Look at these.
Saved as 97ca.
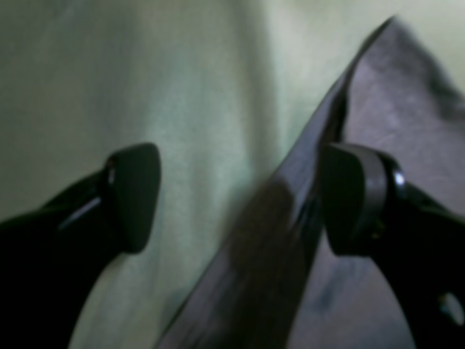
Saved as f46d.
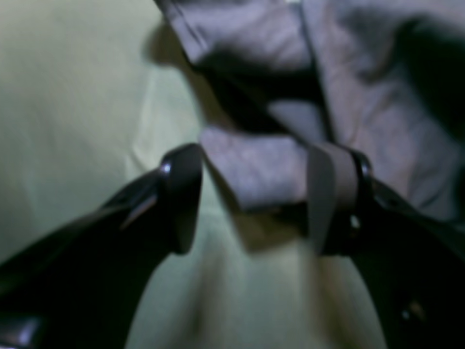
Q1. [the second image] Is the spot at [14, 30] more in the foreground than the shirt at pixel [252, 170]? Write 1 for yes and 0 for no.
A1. 0

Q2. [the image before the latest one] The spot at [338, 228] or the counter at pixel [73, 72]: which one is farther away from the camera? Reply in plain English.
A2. The counter at pixel [73, 72] lies farther out.

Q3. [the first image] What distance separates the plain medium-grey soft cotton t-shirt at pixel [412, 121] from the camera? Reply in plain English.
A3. Looks like 6.6 inches.

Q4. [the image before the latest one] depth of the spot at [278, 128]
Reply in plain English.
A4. 6.2 inches from the camera.

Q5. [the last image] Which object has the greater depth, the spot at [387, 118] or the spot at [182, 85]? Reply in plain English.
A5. The spot at [182, 85].

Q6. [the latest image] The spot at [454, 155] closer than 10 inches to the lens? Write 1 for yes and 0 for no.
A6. 1

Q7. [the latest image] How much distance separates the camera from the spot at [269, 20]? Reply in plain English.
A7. The spot at [269, 20] sits about 5.5 inches away.

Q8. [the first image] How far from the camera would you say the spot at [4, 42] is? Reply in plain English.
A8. Depth: 5.4 inches.

